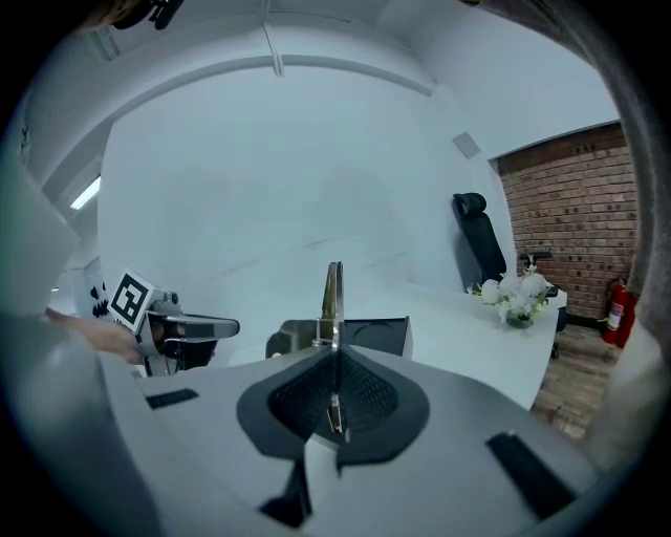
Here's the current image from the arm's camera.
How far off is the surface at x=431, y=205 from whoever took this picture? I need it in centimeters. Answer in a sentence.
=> Seen from the camera, the surface at x=431, y=205 lies at a depth of 81.7cm.
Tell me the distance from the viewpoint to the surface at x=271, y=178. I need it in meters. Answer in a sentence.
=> The surface at x=271, y=178 is at a depth of 0.542m.
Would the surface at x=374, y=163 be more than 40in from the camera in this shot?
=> no
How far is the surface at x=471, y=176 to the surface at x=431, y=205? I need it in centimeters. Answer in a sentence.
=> The surface at x=471, y=176 and the surface at x=431, y=205 are 74.4cm apart.
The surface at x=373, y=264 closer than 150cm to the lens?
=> yes
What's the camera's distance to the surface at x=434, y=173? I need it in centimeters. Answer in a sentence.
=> Seen from the camera, the surface at x=434, y=173 lies at a depth of 83.3cm.
